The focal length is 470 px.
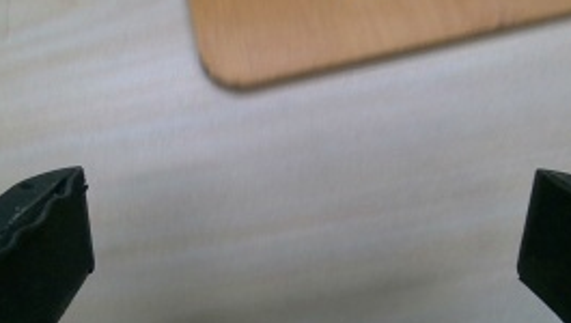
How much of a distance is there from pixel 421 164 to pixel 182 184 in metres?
0.074

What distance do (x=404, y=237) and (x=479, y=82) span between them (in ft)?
0.184

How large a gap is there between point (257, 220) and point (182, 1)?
0.263 feet

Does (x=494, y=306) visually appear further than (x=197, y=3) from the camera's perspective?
No

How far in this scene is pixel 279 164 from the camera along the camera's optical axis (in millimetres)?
146

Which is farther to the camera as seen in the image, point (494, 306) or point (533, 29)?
point (533, 29)

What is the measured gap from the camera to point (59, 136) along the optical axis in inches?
5.83

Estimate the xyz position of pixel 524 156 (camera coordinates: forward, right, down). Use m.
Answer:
(0.147, 0.073, -0.002)

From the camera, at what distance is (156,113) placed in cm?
15.0

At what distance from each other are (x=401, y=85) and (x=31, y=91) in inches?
4.81

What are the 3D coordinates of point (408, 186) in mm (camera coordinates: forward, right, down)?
(144, 37, 8)

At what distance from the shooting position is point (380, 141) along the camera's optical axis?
14.8 centimetres

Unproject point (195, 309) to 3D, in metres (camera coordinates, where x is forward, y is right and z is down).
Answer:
(0.134, -0.026, 0.043)

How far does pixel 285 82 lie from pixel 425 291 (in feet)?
0.251

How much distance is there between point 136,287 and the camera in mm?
135

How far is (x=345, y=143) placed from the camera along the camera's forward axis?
14.8cm

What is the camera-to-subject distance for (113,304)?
133 millimetres

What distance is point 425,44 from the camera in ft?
0.504

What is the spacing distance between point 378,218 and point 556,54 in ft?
0.263

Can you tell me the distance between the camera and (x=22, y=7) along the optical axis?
0.511 ft

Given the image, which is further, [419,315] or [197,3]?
[197,3]
